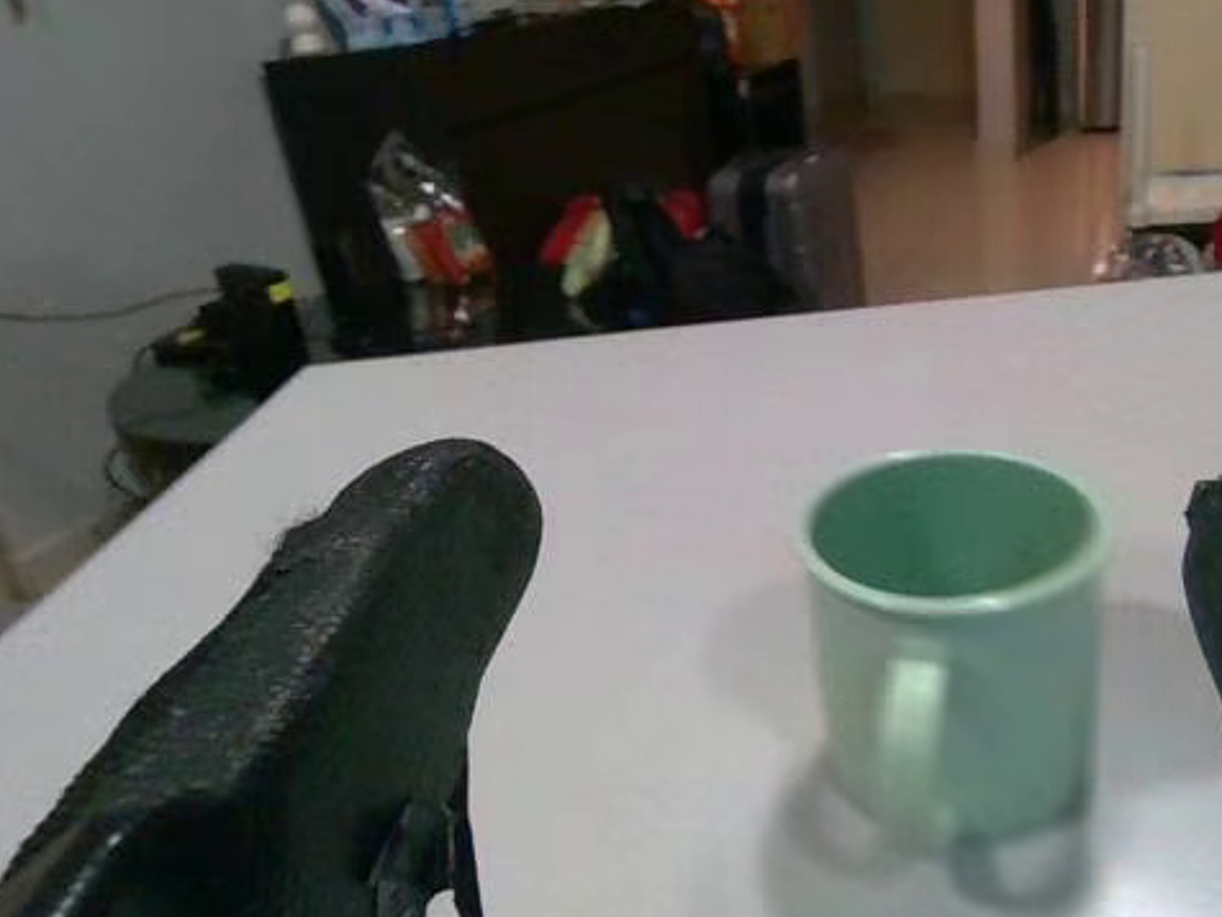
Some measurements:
[request] Find the true width of the green mug. [inches]
[reply] around 2.9 in
[request] What's the distance from my viewpoint to the green mug? [inches]
[reply] around 9.4 in
[request] Guess the length of the green mug. [inches]
[reply] around 4.2 in
